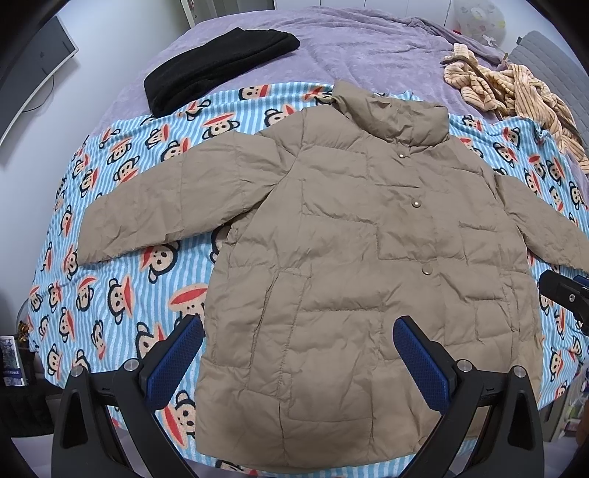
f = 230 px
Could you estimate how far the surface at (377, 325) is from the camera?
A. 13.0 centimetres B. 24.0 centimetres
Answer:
B
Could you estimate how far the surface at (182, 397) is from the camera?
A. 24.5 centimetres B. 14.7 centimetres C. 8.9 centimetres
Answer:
A
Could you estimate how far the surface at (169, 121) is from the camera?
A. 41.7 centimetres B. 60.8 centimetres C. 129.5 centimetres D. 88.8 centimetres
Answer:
A
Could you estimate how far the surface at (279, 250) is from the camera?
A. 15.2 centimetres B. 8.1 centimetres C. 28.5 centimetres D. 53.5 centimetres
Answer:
C
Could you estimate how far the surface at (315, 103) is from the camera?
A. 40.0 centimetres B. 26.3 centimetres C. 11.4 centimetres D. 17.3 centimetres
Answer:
A
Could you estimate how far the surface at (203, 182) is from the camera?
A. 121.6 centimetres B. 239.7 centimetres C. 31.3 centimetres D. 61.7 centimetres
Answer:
C
